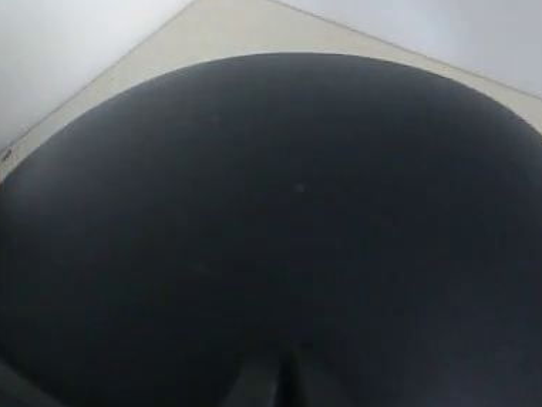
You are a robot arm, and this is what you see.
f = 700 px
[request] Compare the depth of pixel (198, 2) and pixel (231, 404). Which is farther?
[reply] Pixel (198, 2).
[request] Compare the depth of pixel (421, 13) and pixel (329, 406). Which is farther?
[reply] Pixel (421, 13).
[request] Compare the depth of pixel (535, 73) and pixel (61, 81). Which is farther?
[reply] Pixel (61, 81).
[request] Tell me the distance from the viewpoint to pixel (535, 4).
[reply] 0.589 metres.
